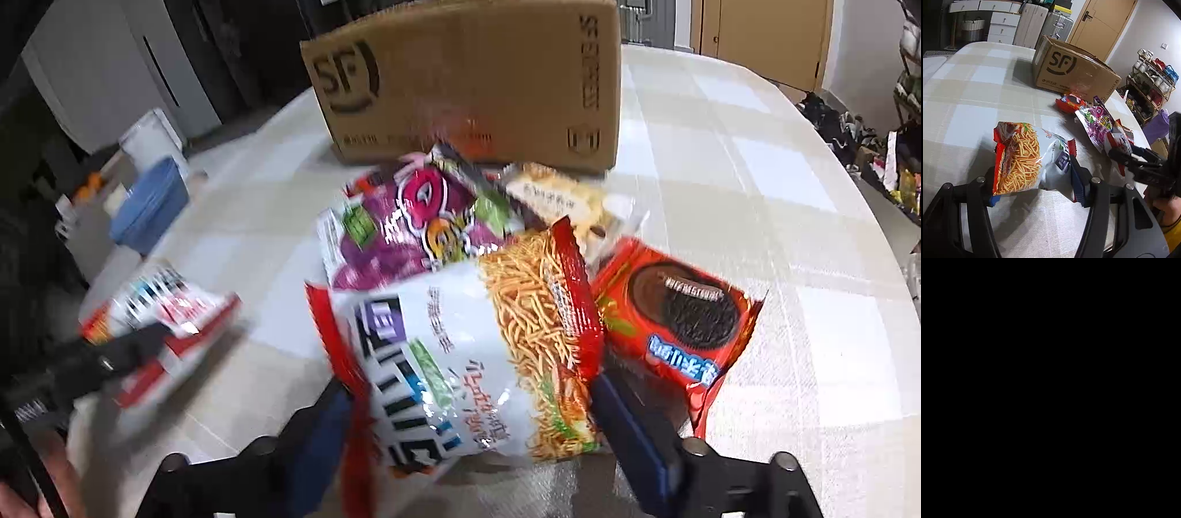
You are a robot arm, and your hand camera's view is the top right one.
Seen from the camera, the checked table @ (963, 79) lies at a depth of 189 millimeters.
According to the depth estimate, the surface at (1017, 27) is 1041 millimeters from the camera.
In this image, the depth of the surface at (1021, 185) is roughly 68 millimeters.
